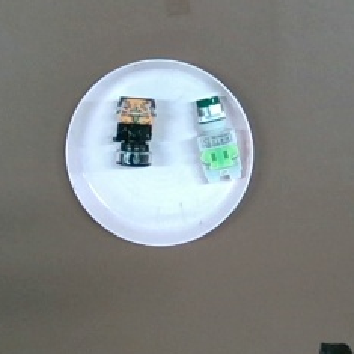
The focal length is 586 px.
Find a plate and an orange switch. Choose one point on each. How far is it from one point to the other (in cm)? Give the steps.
Plate: at (153, 226), depth ≈ 59.5 cm
Orange switch: at (135, 135), depth ≈ 56.7 cm
Offset in the image plane ≈ 9.5 cm
Depth offset = 59.5 - 56.7 = 2.8 cm
Distance = sqrt(offset in the image plane^2 + depth offset^2) = sqrt(9.5^2 + 2.8^2) = 9.9 cm
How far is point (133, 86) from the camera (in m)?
0.581
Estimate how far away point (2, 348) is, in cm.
61.1
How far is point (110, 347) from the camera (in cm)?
60.9
